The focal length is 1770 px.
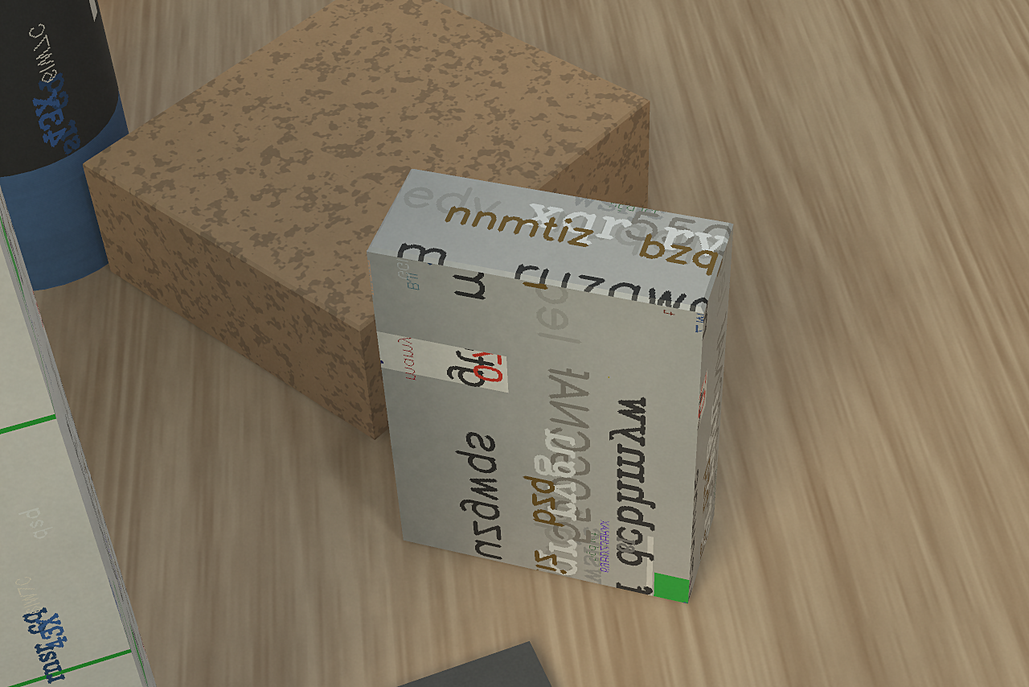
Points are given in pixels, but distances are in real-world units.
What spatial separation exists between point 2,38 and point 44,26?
0.036 feet

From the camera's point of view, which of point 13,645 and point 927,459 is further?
point 927,459

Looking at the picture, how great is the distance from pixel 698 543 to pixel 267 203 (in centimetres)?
13.9

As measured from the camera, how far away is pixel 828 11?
0.563 metres

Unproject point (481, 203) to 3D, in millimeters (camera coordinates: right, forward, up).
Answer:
(-7, 360, 28)

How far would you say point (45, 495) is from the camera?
24.5 centimetres

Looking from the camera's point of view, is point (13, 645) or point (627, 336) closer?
point (13, 645)

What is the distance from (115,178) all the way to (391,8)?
0.099 meters

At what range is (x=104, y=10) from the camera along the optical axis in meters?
0.578

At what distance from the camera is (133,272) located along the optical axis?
477 millimetres

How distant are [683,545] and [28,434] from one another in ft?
0.602

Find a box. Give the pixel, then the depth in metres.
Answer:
(325, 166), 0.455 metres

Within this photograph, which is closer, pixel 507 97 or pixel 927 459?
pixel 927 459

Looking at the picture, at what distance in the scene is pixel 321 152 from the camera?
0.459m

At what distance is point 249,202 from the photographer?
17.54 inches

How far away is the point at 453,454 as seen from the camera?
1.273 ft

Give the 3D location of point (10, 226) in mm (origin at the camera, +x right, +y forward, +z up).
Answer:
(-78, 275, 18)

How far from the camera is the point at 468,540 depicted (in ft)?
1.340
